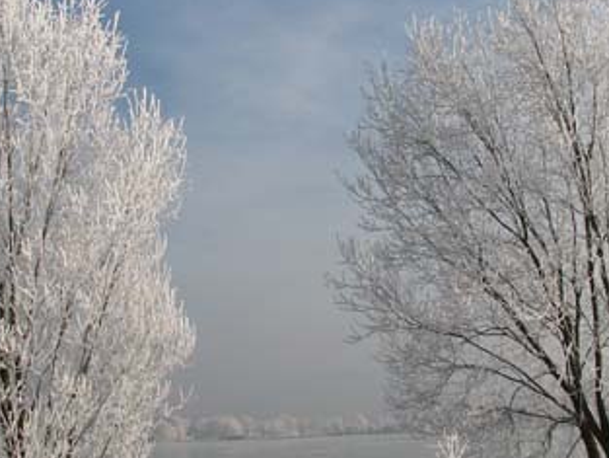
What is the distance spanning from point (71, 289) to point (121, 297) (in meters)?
0.76

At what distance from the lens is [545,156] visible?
14.6 meters

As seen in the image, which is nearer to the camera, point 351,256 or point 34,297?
point 34,297

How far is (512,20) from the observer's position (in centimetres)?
1486

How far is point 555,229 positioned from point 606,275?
0.94 meters

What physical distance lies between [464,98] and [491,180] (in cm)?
132

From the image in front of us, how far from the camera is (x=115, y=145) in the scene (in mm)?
13241

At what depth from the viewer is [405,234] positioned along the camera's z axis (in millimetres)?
15045

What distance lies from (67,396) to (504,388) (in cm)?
668

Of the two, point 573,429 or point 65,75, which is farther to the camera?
point 573,429

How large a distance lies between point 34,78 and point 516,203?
710 centimetres

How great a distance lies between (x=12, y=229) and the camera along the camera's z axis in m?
12.6

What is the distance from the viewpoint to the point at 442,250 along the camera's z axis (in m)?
14.6

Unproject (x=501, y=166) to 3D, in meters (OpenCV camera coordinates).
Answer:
(2.89, -0.93, 14.67)

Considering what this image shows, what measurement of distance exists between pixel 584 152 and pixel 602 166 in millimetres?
341

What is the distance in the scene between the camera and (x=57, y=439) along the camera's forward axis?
12521 mm

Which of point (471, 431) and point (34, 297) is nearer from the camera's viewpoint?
point (34, 297)

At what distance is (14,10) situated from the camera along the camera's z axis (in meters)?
13.0

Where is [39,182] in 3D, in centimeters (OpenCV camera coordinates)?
(-350, -62, 1275)

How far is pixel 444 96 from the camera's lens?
15.1 meters

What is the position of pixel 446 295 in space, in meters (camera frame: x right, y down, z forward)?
(2.07, 0.96, 14.60)
